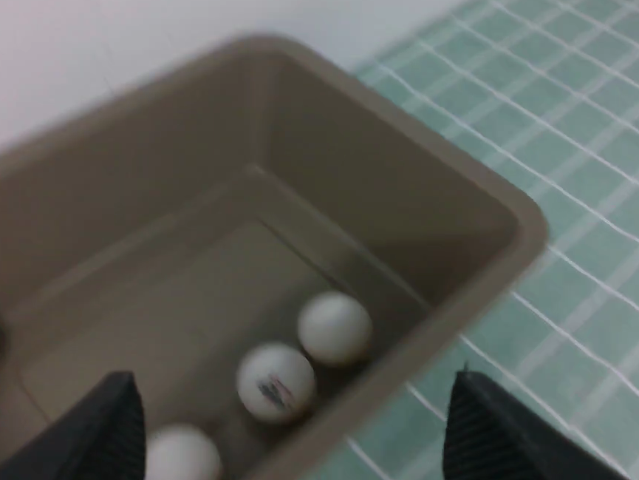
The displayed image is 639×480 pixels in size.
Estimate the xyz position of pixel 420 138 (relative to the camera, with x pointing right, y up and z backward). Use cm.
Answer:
(5.5, 5.5, -36.8)

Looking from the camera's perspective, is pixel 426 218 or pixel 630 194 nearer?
pixel 426 218

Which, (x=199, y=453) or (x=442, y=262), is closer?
(x=199, y=453)

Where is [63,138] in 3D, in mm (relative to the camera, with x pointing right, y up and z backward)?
(-130, 51, -334)

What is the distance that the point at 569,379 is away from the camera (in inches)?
15.13

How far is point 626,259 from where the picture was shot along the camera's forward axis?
44.3 cm

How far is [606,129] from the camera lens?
525 millimetres

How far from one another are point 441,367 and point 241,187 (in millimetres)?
177

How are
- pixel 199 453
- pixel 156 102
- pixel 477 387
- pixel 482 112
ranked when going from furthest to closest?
1. pixel 482 112
2. pixel 156 102
3. pixel 199 453
4. pixel 477 387

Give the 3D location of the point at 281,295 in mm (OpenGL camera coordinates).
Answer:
(-23, -34, -406)

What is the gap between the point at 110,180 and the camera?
1.194 ft

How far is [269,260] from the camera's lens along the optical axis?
1.383 ft

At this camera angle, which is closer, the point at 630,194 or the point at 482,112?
the point at 630,194

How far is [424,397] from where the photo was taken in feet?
1.213

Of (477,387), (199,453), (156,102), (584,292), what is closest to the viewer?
(477,387)

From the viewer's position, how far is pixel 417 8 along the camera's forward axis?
21.99 inches

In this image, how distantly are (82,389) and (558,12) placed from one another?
20.61 inches

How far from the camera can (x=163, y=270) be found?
0.411m

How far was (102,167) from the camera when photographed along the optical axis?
35.5cm

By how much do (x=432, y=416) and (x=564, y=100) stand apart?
0.303 meters

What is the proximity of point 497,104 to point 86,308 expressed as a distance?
347 mm

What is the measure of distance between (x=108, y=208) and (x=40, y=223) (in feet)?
0.133

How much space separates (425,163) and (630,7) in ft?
1.294
